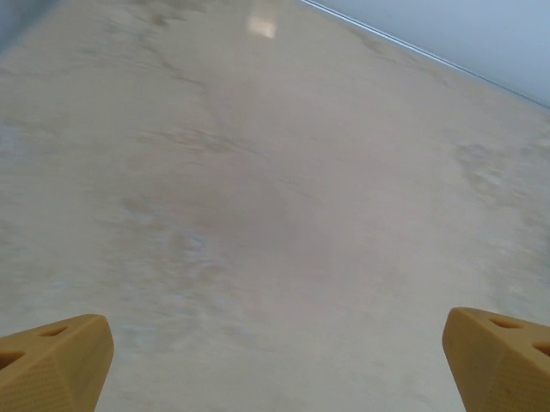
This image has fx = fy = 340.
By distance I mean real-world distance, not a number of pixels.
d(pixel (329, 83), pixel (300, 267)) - 0.219 metres
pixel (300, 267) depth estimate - 0.273 metres
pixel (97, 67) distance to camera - 0.311 metres
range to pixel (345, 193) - 0.317 metres
